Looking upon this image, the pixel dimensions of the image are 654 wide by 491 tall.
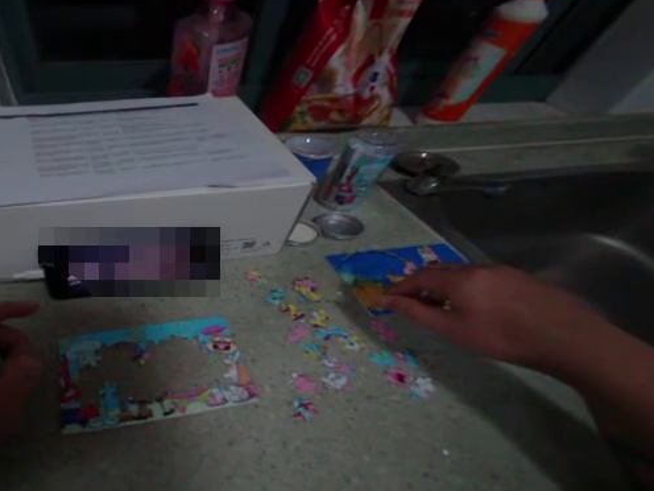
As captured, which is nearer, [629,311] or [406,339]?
[406,339]

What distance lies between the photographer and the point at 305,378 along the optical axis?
0.346 m

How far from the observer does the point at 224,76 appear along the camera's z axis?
509mm

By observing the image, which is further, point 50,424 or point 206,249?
point 206,249

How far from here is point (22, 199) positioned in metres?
0.261

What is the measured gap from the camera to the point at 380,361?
38.6 cm

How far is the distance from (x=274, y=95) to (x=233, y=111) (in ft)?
0.604

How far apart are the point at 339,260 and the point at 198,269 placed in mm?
165

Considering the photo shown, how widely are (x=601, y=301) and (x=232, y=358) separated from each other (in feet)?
2.470

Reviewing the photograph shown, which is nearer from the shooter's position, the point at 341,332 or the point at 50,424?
the point at 50,424

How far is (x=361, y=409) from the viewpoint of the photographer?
0.342 m

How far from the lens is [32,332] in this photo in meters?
0.286

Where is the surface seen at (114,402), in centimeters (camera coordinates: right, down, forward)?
(-15.3, 15.9, 27.1)

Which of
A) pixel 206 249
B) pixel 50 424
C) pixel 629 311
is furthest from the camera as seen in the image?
pixel 629 311

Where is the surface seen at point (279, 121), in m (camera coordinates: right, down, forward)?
(-0.069, -0.235, 0.626)

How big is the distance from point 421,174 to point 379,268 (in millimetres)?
213

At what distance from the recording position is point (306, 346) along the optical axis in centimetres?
37.4

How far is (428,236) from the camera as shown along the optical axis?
571 mm

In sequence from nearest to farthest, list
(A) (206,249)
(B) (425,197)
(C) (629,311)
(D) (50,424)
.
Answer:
(D) (50,424), (A) (206,249), (B) (425,197), (C) (629,311)

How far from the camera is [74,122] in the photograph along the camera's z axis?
0.370 meters

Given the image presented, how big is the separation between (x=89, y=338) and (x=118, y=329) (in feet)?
0.090

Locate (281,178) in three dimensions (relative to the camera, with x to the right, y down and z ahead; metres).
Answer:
(-0.039, -0.076, 0.369)

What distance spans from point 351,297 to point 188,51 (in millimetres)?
402
